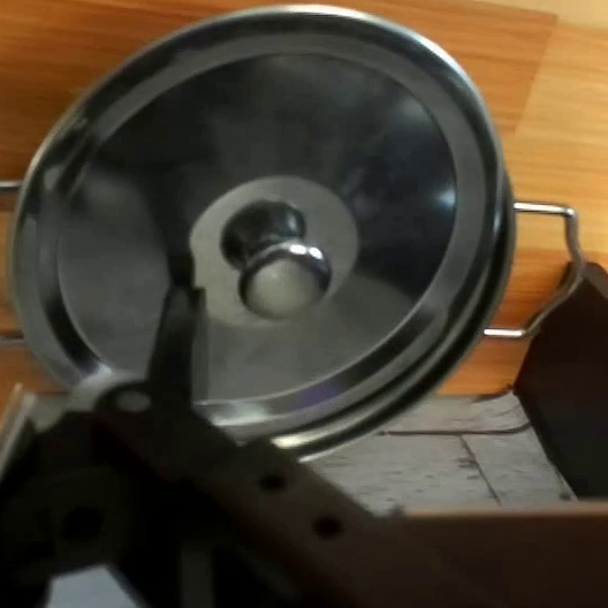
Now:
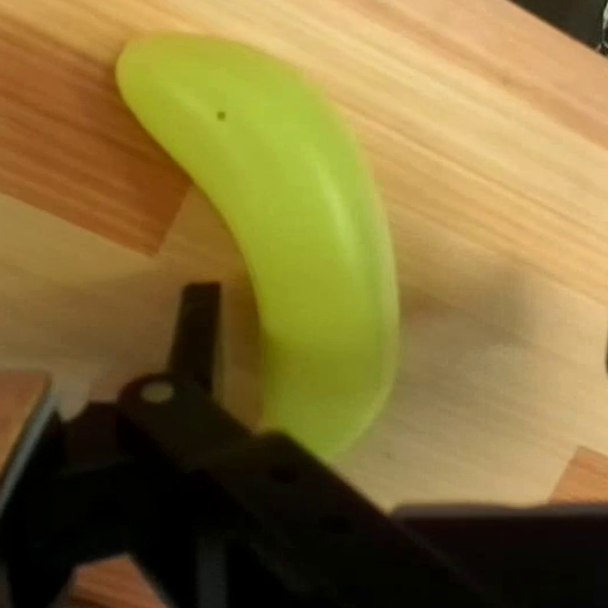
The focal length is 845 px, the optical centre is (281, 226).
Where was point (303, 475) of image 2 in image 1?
on the gripper
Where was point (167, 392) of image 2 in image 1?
on the gripper
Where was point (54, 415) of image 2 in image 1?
on the gripper
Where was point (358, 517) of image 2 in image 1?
on the gripper
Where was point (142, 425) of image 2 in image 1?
on the gripper
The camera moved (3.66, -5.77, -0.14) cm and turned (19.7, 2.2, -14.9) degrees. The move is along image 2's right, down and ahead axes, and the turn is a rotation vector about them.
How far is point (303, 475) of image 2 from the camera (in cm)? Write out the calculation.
Match in image 1: it moves with the camera, so can't triangulate
Depth ≈ 9.3 cm
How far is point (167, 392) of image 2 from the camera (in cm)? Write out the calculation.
Match in image 1: it moves with the camera, so can't triangulate
Depth ≈ 11.8 cm
